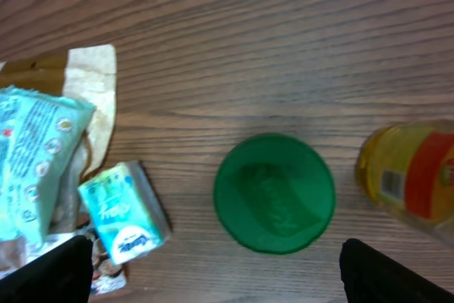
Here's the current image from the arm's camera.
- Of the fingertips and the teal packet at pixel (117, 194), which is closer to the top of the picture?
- The teal packet at pixel (117, 194) is nearer the top of the picture than the fingertips.
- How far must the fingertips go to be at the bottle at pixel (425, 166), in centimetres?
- I'd put it at 10.6 cm.
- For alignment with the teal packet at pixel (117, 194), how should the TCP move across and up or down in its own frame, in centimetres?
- Move 8.6 cm to the left and 5.3 cm down.
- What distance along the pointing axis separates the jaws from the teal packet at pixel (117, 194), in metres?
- 0.115 m in the pointing direction.
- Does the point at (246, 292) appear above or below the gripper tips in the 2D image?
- In the 2D image, the point at (246, 292) is below the gripper tips.
